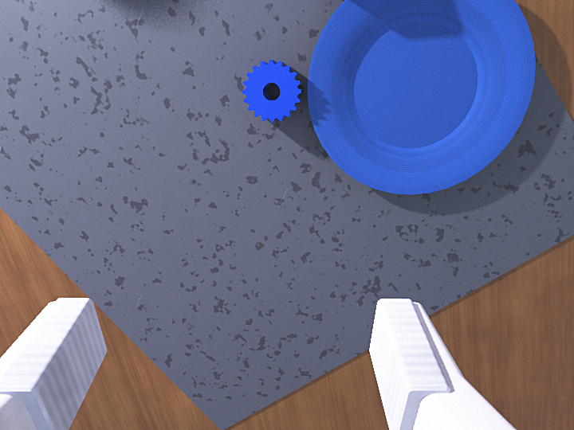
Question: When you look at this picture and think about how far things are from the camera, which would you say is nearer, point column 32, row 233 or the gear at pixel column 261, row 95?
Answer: the gear at pixel column 261, row 95

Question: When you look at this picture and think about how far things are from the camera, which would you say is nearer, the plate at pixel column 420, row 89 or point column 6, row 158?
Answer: the plate at pixel column 420, row 89

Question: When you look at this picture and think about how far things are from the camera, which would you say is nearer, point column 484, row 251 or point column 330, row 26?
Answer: point column 330, row 26

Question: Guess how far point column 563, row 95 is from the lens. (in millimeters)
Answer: 307mm

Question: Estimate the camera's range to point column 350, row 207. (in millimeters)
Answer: 347mm

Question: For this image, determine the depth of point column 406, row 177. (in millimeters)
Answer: 322mm

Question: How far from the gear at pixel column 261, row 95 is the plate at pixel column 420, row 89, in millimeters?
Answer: 124mm

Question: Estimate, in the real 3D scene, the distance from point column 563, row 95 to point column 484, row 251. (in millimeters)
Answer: 139mm

